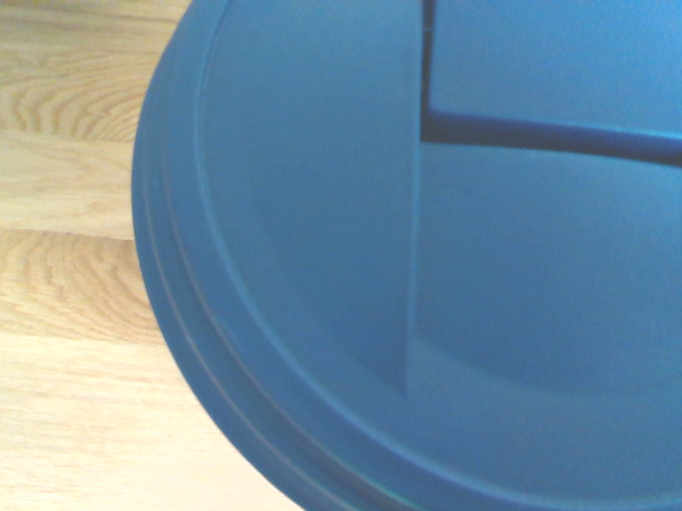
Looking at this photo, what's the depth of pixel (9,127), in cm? 32.5 centimetres.
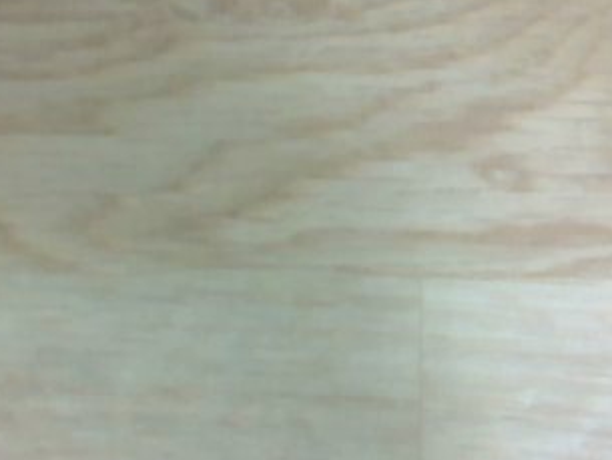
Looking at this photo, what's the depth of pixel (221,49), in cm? 20.8 centimetres.
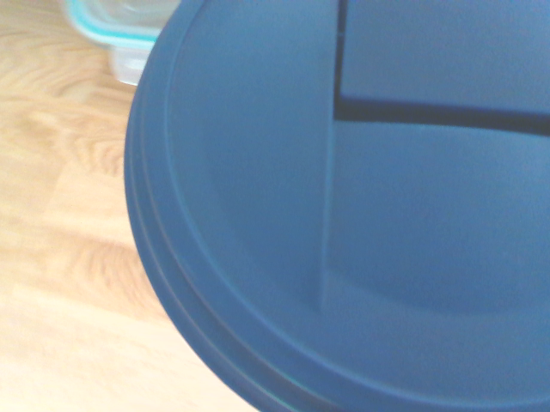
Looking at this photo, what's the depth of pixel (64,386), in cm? 37.4 centimetres.
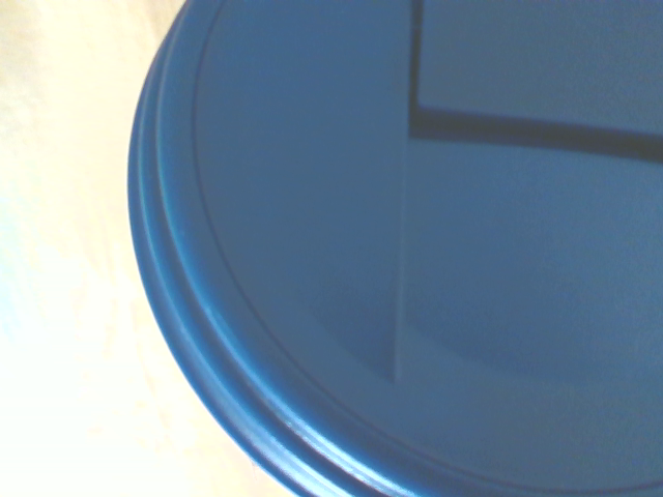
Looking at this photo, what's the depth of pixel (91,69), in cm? 34.4 centimetres.
